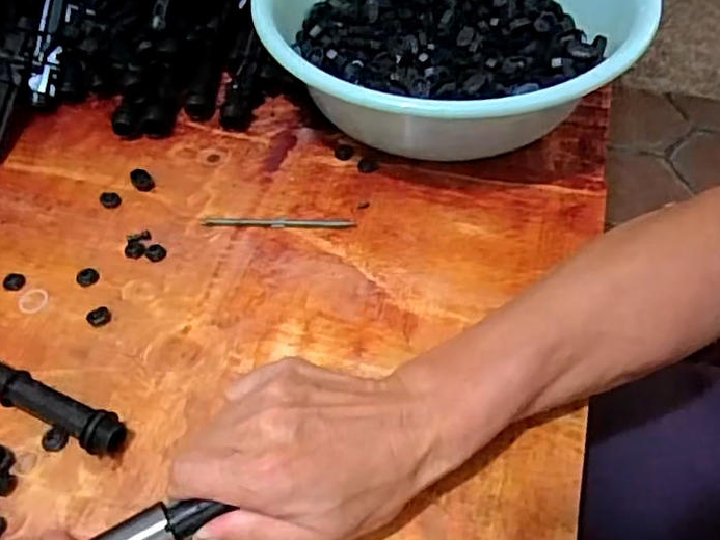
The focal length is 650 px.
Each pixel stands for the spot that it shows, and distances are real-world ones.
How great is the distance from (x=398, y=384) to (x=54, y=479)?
0.208m

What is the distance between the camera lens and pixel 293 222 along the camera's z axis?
1.589ft

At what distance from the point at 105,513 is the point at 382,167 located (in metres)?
0.313

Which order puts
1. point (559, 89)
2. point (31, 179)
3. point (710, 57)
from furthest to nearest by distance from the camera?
1. point (710, 57)
2. point (31, 179)
3. point (559, 89)

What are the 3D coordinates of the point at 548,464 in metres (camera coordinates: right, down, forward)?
(0.105, 0.110, 0.374)

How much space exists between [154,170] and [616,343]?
36.8 cm

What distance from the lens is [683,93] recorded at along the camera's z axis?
150.5cm

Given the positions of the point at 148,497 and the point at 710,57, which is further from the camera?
the point at 710,57

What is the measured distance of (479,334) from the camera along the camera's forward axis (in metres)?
0.365

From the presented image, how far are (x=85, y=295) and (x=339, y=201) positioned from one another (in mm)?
196

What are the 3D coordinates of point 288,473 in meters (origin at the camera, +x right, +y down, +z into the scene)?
(-0.033, 0.093, 0.298)

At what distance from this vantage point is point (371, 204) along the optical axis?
494 millimetres

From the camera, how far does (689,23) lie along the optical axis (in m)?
1.648

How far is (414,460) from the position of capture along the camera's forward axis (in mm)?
325

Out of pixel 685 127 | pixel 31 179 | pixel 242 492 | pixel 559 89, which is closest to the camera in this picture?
pixel 242 492

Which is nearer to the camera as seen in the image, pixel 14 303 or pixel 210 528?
pixel 210 528

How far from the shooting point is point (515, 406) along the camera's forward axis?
1.133ft

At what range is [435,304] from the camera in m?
0.440

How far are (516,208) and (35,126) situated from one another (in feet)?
1.353

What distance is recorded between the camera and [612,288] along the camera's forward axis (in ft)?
1.206

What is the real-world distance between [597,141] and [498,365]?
0.266m

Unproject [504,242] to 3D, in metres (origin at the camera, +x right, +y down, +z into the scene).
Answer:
(0.103, -0.020, 0.471)

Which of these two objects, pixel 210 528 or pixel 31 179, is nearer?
pixel 210 528
